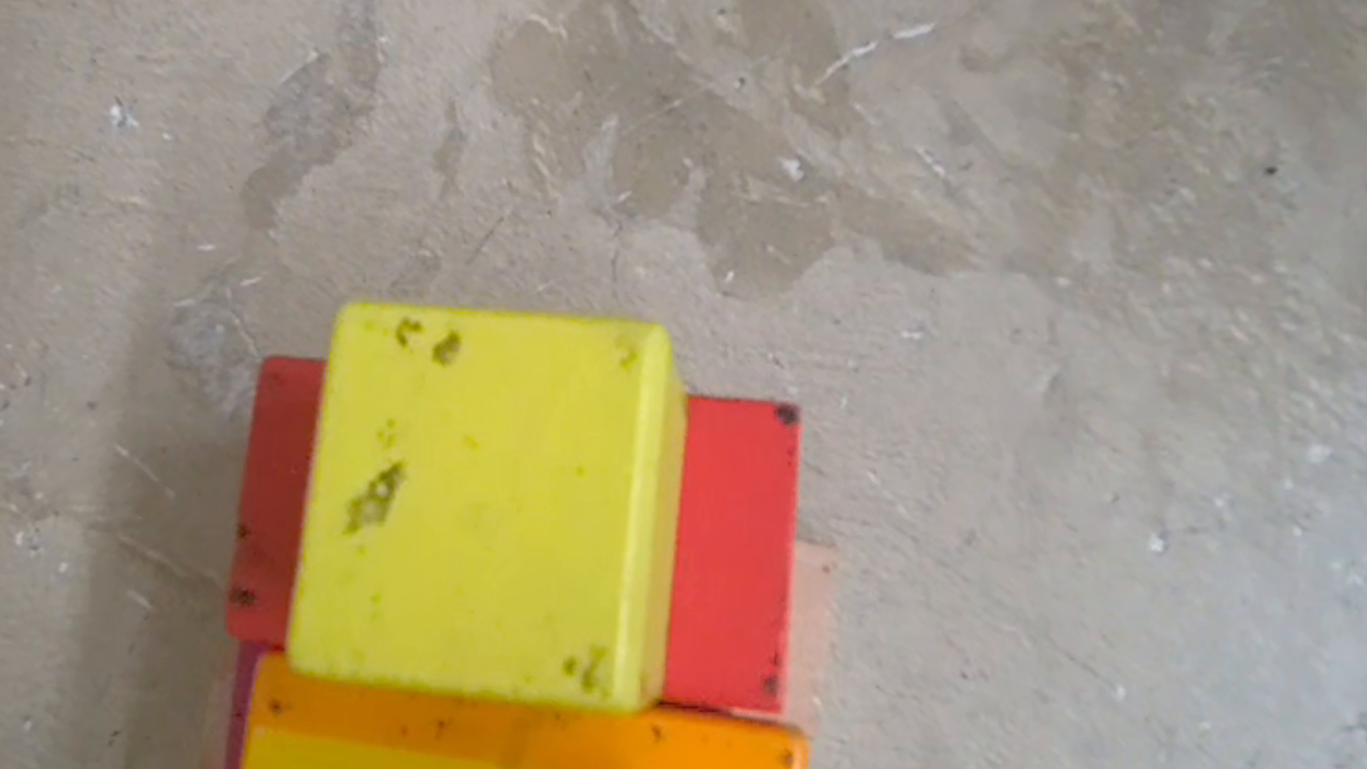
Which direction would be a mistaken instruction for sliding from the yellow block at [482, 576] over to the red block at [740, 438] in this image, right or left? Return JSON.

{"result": "left"}

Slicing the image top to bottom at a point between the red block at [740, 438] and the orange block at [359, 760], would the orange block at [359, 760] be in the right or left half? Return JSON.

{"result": "left"}

